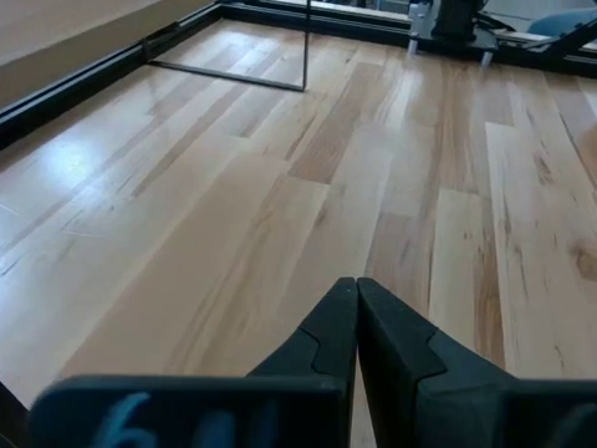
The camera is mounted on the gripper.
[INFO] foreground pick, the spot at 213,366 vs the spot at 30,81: spot at 30,81
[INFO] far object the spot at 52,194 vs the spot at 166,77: spot at 166,77
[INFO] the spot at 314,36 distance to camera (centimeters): 61.2
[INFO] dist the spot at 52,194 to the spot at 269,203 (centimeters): 16.2
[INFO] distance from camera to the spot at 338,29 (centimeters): 62.1
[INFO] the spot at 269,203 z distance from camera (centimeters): 31.3
